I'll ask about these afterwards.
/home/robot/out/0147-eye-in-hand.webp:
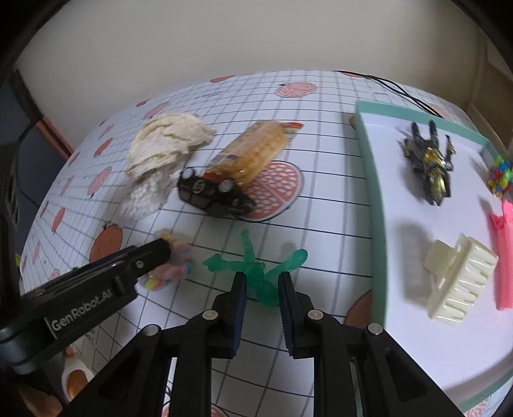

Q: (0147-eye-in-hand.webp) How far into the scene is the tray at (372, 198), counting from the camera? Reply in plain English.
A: The depth at the tray at (372, 198) is 13 centimetres.
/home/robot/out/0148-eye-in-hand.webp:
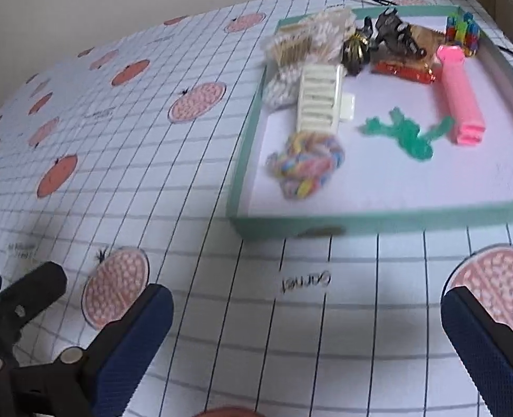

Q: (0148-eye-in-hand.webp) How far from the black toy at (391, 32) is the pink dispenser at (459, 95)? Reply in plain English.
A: A string stretched from the pink dispenser at (459, 95) to the black toy at (391, 32) would measure 8 centimetres.
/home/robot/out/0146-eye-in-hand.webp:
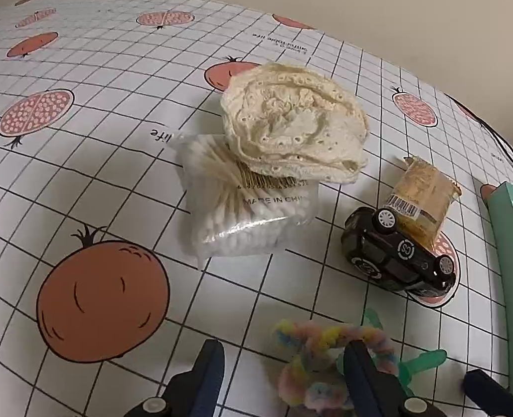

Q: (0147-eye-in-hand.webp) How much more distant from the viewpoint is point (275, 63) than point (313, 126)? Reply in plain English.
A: Measured from the camera, point (275, 63) sits behind point (313, 126) by 15 centimetres.
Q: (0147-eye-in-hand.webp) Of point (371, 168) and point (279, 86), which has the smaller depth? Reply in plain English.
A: Weighing point (371, 168) against point (279, 86) for camera distance, the nearer is point (371, 168).
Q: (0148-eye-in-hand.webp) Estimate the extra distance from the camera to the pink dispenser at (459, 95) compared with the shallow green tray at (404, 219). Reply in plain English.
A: Relative to the shallow green tray at (404, 219), the pink dispenser at (459, 95) is further back by 3 centimetres.
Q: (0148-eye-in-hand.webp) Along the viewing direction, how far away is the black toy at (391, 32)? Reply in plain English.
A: From the look of it, the black toy at (391, 32) is 23 centimetres from the camera.
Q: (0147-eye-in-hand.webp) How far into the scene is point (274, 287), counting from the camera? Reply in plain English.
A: The depth of point (274, 287) is 13 centimetres.
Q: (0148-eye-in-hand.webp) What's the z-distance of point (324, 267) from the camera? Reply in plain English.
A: The depth of point (324, 267) is 18 centimetres.
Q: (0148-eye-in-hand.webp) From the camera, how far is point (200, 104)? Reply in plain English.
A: Point (200, 104) appears at a camera distance of 33 centimetres.
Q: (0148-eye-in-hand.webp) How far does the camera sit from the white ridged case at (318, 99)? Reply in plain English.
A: Along the camera's viewing axis, the white ridged case at (318, 99) is 23 centimetres out.
